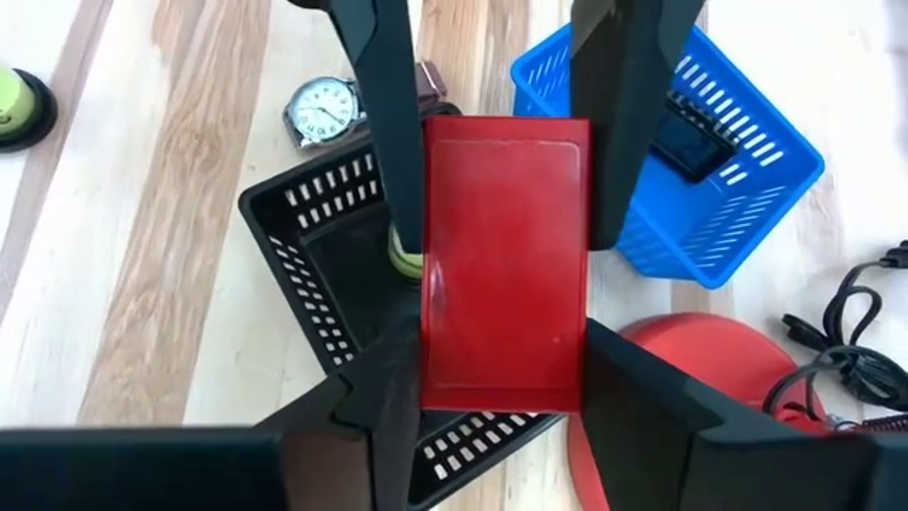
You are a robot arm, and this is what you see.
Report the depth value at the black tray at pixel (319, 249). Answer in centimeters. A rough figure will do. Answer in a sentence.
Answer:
Its depth is about 25 centimetres.
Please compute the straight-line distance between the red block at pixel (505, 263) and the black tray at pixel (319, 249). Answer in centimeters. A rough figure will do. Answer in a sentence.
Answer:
I'd say 18 centimetres.
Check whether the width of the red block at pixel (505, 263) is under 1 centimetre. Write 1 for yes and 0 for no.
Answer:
0
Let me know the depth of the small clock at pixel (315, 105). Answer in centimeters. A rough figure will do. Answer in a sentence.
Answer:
That's 26 centimetres.
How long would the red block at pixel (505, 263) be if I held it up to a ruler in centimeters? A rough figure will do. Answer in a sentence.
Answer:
I'd put the red block at pixel (505, 263) at 6 centimetres.
